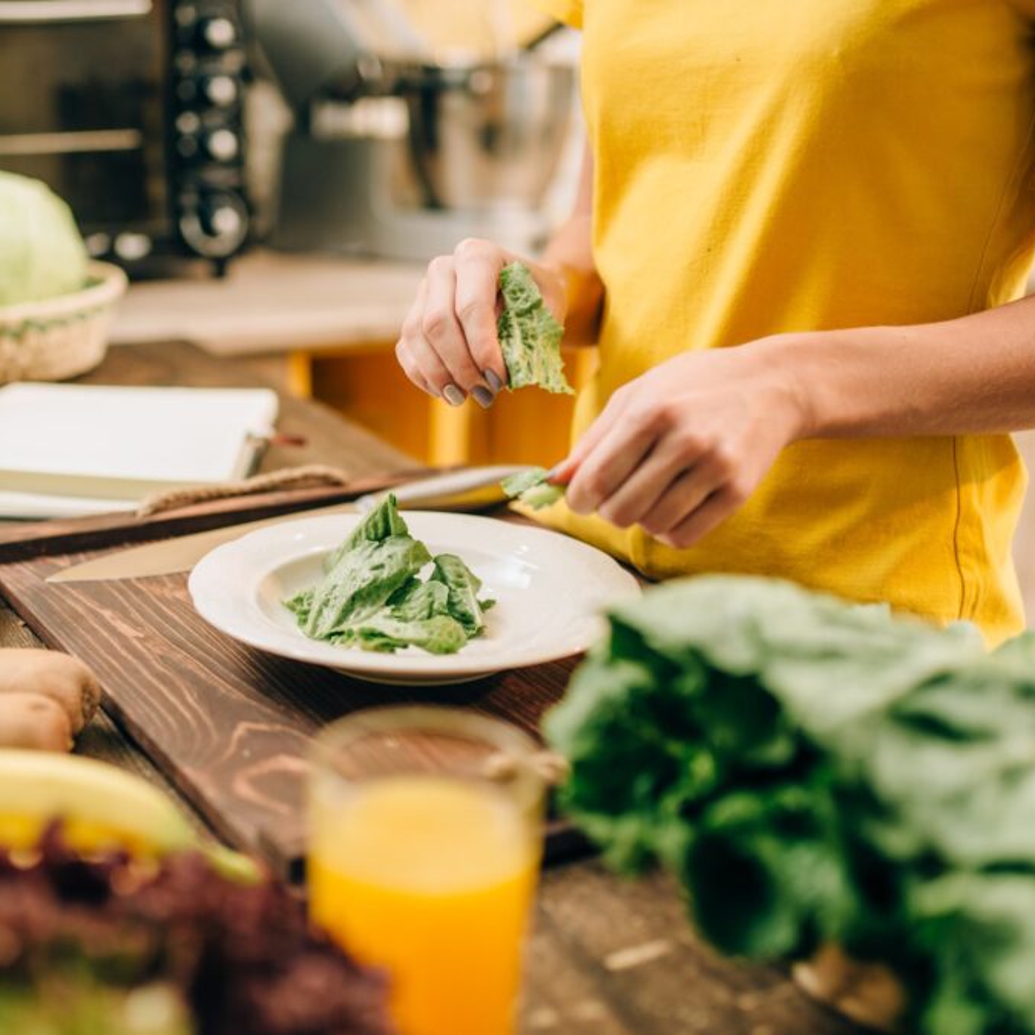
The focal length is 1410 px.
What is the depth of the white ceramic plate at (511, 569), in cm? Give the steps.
Edges: (186, 591), (638, 591)
Physical span ≈ 35.9 cm
Apparent span = 638 − 186 = 452 px
Depth = focal length × physical span ÷ apparent span = 1410 × 35.9 ÷ 452 = 112.0 cm
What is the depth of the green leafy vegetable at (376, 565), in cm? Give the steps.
Edges: (360, 519), (482, 634)
Physical span ≈ 12.7 cm
Apparent span = √((482 − 360)² + (634 − 519)²) = 168 px
Depth = focal length × physical span ÷ apparent span = 1410 × 12.7 ÷ 168 = 106.6 cm
